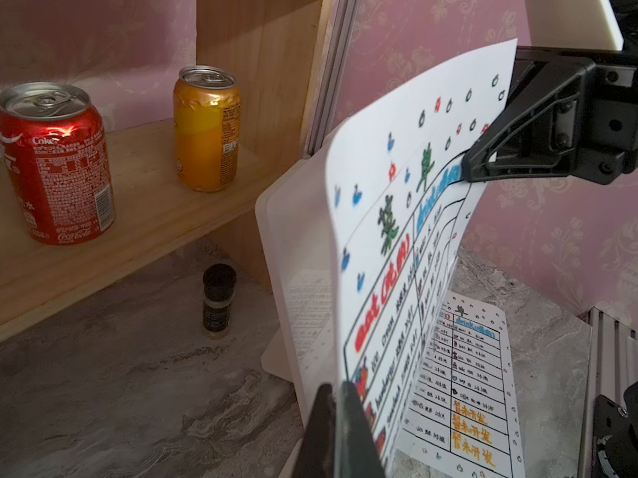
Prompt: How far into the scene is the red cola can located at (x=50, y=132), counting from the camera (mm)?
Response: 245

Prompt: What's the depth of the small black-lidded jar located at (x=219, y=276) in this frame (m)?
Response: 0.457

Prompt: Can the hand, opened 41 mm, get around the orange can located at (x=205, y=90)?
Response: no

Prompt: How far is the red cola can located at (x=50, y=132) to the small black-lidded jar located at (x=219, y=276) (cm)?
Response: 25.7

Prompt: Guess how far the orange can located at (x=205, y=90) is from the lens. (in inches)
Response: 13.2

